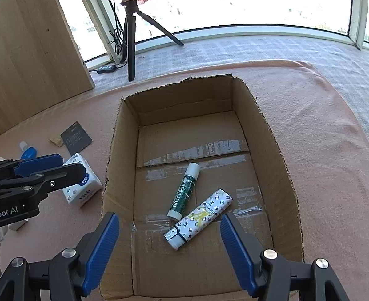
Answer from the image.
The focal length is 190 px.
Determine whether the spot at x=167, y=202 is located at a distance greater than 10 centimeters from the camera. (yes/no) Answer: Yes
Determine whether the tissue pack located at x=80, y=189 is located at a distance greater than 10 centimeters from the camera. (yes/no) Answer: Yes
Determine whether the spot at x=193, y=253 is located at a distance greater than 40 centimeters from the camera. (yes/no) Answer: No
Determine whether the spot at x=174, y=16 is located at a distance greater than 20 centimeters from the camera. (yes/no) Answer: Yes
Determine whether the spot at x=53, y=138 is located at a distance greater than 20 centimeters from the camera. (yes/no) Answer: Yes
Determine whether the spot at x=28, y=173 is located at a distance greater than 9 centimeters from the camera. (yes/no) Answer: Yes
